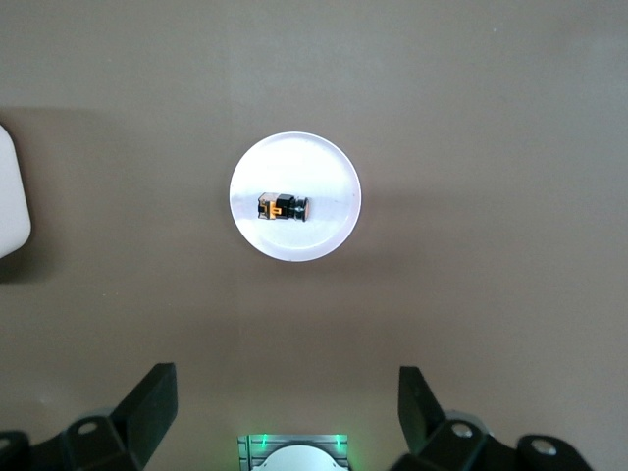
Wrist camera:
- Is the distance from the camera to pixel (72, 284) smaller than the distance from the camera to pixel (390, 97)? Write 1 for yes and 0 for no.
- 0
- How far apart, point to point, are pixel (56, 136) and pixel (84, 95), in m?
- Roughly 0.074 meters.
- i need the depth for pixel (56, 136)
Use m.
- Roughly 0.530 meters.
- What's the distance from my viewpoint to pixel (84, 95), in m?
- Roughly 0.514 meters.
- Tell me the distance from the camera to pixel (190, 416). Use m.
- Roughly 0.663 meters.
